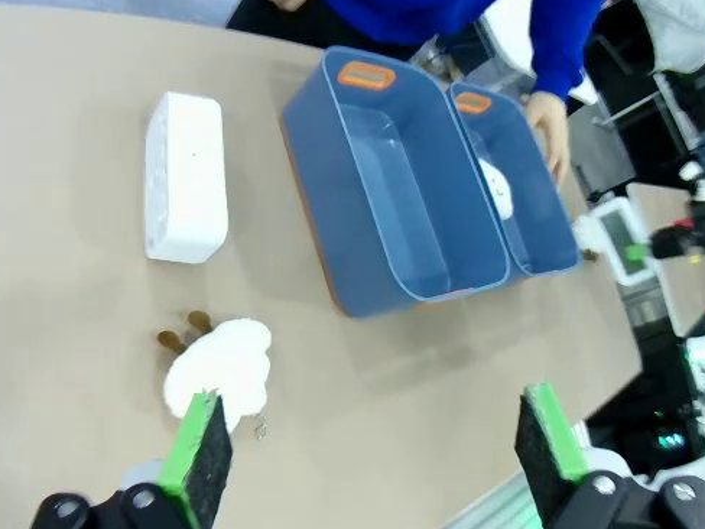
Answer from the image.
* **estimated depth of pixel [340, 428]:** 19 inches
* **pixel [675, 451] ↔ pixel [470, 482] distance:** 96 inches
* **measured depth of the clock @ [184, 178]:** 15 inches
* **camera depth of pixel [454, 399]:** 23 inches
* **nearer item, pixel [675, 451] vs pixel [470, 482]:** pixel [470, 482]
